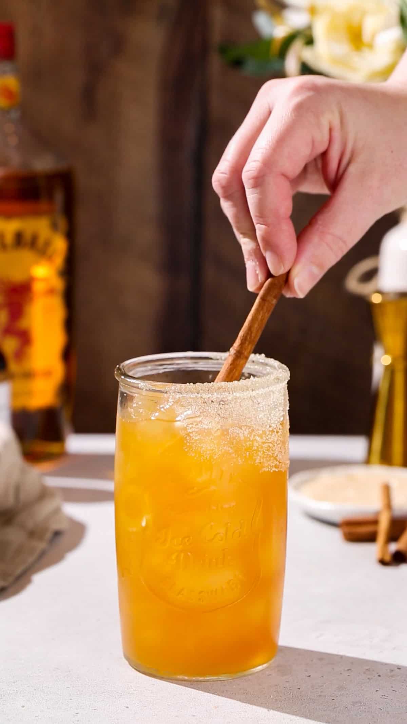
sensor-to-pixel (405, 516) distance: 77 cm
the cinnamon stick at (251, 329) depth estimate: 60 cm
pixel (21, 513) vs pixel (264, 438) depth delta: 17 cm
lens-to-glass tumbler at (201, 515) distance: 58 cm
sensor-to-pixel (177, 372) distance: 64 cm
